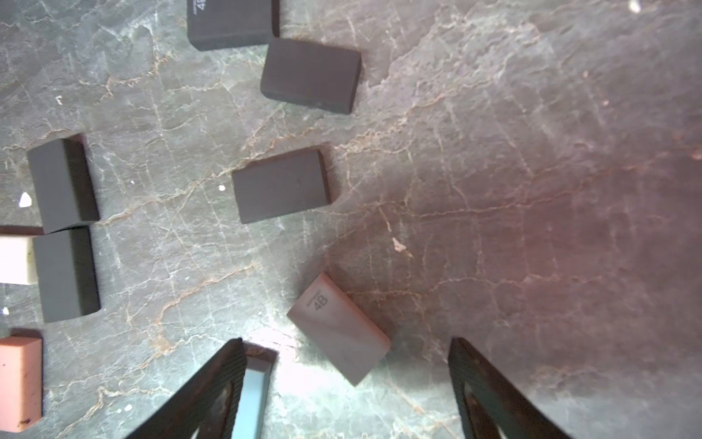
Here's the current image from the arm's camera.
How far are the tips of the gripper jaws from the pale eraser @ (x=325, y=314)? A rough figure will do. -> It's 1 inch.
